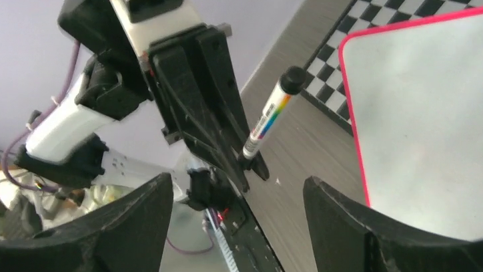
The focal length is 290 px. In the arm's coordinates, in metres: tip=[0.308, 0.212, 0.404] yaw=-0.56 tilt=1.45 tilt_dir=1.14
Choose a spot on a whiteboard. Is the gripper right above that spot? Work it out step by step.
Whiteboard: at (437, 69)
Spot straight below the gripper: (443, 257)
Error right in the image ≈ 0.088 m, after correcting for the viewing angle (in raw pixels, the point is left of the landing spot)
Error up in the image ≈ 0.138 m
Image right, in the arm's axes = (cos(yaw), sin(yaw)) = (cos(-0.56), sin(-0.56)) = (0.847, -0.531)
Image up, in the arm's axes = (-sin(yaw), cos(yaw)) = (0.531, 0.847)
Move = error right × image right + error up × image up = 0.088 × (0.847, -0.531) + 0.138 × (0.531, 0.847) = (0.148, 0.070) m
New position = tip + move = (0.308, 0.212) + (0.148, 0.070) = (0.456, 0.282) m
Length of the move = √(0.148² + 0.070²) = 0.164 m
Lined up (within 0.02 m)? 0.164 ≥ 0.02, so no
